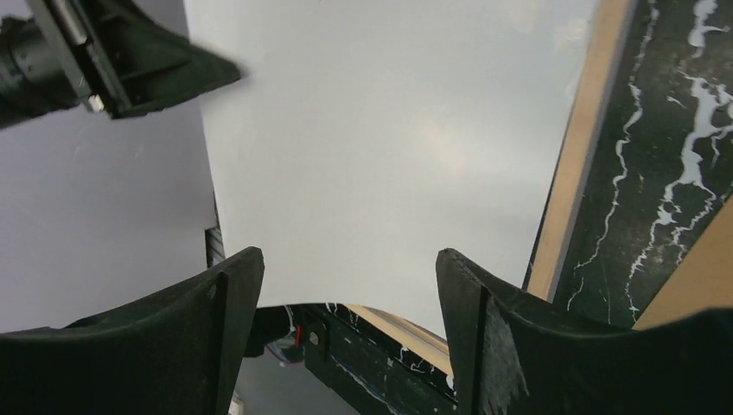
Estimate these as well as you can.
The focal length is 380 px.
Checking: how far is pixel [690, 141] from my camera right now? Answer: Roughly 8.9in
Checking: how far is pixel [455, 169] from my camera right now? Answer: Roughly 12.9in
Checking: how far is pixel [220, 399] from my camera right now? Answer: Roughly 4.1in
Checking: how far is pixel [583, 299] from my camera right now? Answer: Roughly 11.2in
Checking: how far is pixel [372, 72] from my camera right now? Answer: Roughly 12.3in
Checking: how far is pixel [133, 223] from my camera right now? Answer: Roughly 27.1in
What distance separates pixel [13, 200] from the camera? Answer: Roughly 22.0in
